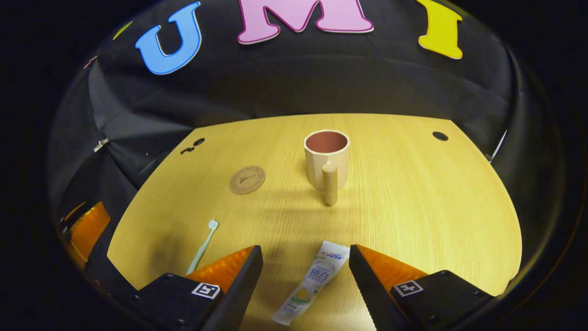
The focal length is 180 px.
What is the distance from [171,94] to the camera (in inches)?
20.23

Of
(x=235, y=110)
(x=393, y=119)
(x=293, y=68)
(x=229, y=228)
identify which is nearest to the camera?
(x=229, y=228)

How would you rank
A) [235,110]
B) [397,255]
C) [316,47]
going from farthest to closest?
[235,110] > [316,47] > [397,255]

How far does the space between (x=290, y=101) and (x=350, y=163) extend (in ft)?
1.074

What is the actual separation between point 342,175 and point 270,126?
39.0 centimetres

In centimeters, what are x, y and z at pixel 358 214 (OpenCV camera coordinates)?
(10.9, 9.4, 27.0)

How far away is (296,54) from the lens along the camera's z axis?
0.392m

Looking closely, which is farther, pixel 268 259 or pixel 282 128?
pixel 282 128

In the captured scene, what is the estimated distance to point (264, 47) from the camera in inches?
14.78

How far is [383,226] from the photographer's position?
24.0cm

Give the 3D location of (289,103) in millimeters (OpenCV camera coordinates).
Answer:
(-17, -241, 561)

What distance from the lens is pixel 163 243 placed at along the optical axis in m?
0.272

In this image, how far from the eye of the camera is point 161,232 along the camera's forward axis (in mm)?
298

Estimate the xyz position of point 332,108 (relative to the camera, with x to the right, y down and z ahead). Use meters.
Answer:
(0.129, -0.221, 0.556)

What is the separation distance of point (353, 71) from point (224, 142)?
49.2cm

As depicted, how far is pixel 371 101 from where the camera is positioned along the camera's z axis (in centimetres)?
49.3

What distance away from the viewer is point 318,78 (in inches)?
17.90

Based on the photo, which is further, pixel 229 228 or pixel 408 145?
pixel 408 145

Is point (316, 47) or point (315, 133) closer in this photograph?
point (315, 133)

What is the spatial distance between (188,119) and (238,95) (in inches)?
11.65

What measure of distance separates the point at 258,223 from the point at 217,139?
1.461 ft

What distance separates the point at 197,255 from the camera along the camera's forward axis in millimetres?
243

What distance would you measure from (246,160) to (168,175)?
1.016 ft
